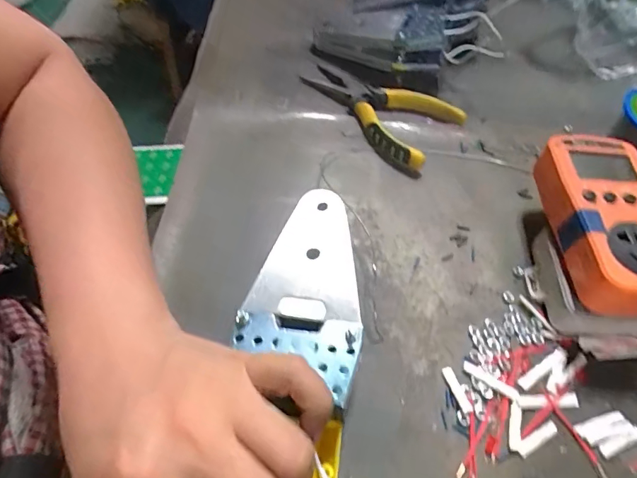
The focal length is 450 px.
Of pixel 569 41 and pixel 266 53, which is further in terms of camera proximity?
pixel 569 41

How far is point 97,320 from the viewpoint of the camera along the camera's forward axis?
0.211 meters

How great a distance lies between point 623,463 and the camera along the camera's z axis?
9.51 inches

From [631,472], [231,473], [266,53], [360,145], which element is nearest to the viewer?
[231,473]

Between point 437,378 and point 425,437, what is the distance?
0.036 metres

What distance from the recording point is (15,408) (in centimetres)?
30.0

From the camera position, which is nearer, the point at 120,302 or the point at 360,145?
the point at 120,302

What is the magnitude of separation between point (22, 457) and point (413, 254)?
0.283 meters

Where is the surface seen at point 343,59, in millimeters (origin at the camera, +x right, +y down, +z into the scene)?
(26, -181, 447)

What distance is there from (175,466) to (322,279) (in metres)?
0.128

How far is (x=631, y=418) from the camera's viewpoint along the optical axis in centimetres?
25.5

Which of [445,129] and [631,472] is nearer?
[631,472]

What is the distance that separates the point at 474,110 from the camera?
0.445 m

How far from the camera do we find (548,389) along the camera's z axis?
0.862ft

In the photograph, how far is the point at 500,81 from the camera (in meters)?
0.445

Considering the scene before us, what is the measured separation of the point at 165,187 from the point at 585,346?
1.053ft

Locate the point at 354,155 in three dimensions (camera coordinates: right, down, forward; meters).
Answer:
(0.031, -0.070, 0.369)

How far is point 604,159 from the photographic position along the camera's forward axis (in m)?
0.299

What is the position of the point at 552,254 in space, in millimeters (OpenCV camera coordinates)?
(160, 10, 293)

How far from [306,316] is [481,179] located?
0.205 meters

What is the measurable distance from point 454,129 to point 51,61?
1.007ft

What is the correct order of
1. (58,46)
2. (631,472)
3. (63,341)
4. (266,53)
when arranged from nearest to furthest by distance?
(63,341), (631,472), (58,46), (266,53)

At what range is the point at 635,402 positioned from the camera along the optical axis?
261 millimetres
